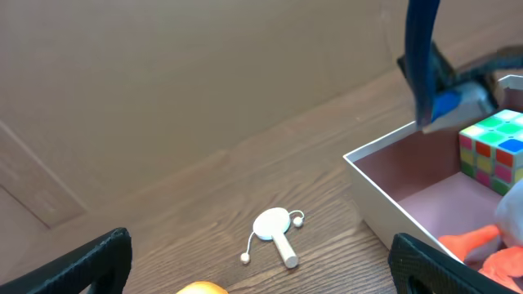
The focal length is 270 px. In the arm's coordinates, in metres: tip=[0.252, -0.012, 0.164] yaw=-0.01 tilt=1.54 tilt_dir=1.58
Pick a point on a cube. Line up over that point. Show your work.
Cube: pixel (491, 139)
Going straight down, the gripper lands: below the picture
Gap right in the picture ≈ 0.187 m
Gap up in the picture ≈ 0.157 m
Picture right, in the arm's axes = (cos(yaw), sin(yaw)) = (cos(-0.01), sin(-0.01)) = (1.000, -0.010)
Picture up, in the arm's axes = (-sin(yaw), cos(yaw)) = (0.010, 1.000)
Move = gap right × picture right + gap up × picture up = 0.187 × (1.000, -0.010) + 0.157 × (0.010, 1.000) = (0.189, 0.155) m
Goal = tip + move = (0.252, -0.012) + (0.189, 0.155) = (0.441, 0.143) m
Length of the move = √(0.189² + 0.155²) = 0.244 m
Lined up before moving (within 0.02 m)? 0.244 ≥ 0.02, so no
